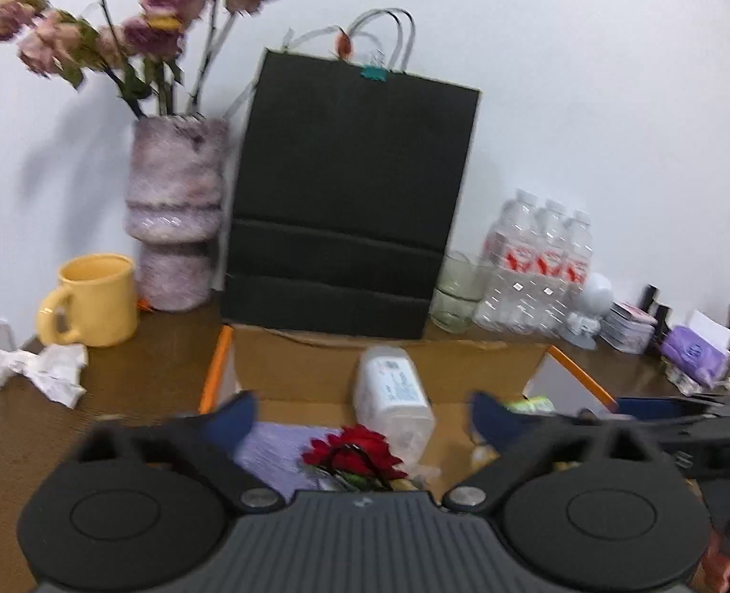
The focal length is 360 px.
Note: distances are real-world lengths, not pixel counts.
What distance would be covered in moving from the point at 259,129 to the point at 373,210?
0.507 feet

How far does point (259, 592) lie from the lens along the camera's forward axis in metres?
0.04

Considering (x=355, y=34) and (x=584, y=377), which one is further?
(x=355, y=34)

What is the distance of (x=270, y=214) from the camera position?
0.37 meters

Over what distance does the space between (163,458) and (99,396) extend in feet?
0.82

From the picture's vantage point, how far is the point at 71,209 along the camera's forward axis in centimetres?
42.2

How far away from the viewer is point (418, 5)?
378mm

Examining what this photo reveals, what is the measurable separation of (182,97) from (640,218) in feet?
2.75

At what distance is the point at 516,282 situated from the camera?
0.51 metres

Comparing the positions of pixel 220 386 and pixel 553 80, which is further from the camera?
pixel 553 80

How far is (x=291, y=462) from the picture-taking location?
223 mm

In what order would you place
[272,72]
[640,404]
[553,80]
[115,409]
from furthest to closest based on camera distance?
[553,80] > [272,72] > [115,409] > [640,404]

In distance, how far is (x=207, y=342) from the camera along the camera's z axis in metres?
0.36

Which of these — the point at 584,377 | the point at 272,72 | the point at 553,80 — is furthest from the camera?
the point at 553,80

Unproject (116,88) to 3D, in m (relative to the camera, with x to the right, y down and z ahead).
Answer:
(-0.377, -0.321, 0.368)

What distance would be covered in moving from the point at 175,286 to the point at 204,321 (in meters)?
0.06

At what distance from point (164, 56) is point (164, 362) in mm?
304

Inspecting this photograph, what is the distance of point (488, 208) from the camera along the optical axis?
516 mm

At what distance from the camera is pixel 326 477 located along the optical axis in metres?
0.19

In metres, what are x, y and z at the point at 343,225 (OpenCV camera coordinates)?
(-0.024, -0.079, 0.388)

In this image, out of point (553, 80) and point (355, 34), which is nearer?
point (355, 34)

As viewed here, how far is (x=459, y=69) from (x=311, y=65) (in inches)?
9.11

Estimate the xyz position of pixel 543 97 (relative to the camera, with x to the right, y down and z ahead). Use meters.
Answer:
(0.284, -0.319, 0.448)
